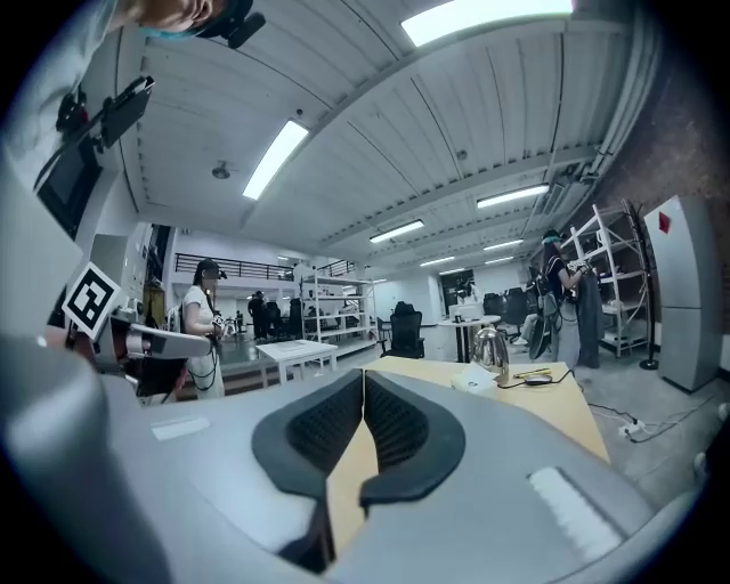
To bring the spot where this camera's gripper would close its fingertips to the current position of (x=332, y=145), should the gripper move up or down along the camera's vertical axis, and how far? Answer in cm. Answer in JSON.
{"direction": "up", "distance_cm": 161.8}

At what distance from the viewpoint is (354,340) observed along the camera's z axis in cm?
462.8

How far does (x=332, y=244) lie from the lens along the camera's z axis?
12.907 ft

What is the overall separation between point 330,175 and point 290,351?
7.128 ft

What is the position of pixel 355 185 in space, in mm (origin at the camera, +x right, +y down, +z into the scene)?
(-157, -1480, 2299)

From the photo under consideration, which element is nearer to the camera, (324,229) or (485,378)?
(485,378)

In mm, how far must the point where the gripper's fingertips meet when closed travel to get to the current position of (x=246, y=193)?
2327

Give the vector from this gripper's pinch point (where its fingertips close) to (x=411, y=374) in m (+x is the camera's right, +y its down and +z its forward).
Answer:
(0.223, 0.370, 0.652)

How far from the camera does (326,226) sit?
3.428m

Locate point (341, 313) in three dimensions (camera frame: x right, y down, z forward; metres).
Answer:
(-0.600, 0.650, 4.162)

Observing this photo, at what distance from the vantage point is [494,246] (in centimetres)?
422.1

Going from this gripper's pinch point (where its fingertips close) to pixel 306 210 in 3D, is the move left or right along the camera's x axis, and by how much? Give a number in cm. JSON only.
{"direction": "left", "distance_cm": 104.2}

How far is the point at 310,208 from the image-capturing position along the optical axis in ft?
9.009

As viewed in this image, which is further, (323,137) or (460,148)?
(460,148)

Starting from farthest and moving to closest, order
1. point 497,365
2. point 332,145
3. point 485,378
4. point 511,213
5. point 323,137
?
1. point 511,213
2. point 332,145
3. point 323,137
4. point 497,365
5. point 485,378

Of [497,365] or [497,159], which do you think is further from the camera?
[497,159]

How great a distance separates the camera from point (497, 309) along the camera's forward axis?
3972 mm

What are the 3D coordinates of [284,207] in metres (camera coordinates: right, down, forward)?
(-1.367, -1.338, 2.584)

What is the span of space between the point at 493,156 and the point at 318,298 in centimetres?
373.1

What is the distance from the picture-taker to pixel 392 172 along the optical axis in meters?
2.090

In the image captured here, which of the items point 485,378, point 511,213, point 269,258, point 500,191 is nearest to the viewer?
point 485,378

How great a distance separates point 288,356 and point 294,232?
300.4 cm

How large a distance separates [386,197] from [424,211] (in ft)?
3.170

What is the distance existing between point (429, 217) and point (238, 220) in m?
3.776

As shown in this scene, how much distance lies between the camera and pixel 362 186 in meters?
2.336

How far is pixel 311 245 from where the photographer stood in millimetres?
4032

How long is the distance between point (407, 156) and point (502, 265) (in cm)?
436.6
